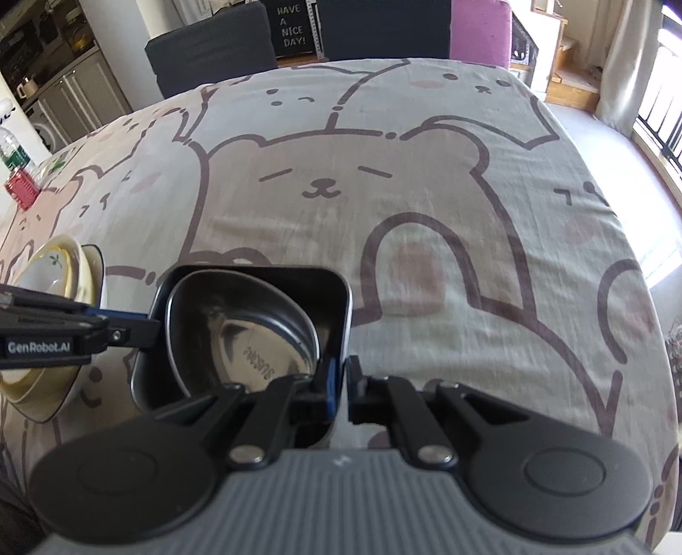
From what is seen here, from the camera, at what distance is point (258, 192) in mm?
301

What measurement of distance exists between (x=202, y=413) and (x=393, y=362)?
0.149 m

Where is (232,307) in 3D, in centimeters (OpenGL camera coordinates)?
(-6.6, -1.1, -18.5)

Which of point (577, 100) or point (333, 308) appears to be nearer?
point (333, 308)

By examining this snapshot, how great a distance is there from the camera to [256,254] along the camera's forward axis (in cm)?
26.4

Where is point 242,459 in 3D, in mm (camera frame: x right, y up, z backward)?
(-19, -33, -53)

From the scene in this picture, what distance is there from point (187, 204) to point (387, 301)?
0.788ft

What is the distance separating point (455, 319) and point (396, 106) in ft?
0.954

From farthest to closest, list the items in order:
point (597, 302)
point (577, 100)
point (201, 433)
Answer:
point (577, 100), point (597, 302), point (201, 433)

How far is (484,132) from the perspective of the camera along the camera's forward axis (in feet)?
1.024

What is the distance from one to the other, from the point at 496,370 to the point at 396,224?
14.1 centimetres

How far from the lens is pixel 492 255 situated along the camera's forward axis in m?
0.235

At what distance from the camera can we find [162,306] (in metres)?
0.179

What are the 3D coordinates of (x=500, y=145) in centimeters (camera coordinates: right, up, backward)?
(18.0, 16.2, -29.9)

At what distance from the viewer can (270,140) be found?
1.136 ft

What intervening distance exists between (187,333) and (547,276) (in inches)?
10.56

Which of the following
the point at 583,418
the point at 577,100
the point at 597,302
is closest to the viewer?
the point at 583,418

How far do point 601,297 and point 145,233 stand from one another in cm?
45.2

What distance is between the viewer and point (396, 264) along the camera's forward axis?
0.791ft

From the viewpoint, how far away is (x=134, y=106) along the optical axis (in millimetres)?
1734

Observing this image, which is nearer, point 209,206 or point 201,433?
point 201,433

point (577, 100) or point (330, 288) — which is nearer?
point (330, 288)

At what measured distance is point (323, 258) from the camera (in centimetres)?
25.2
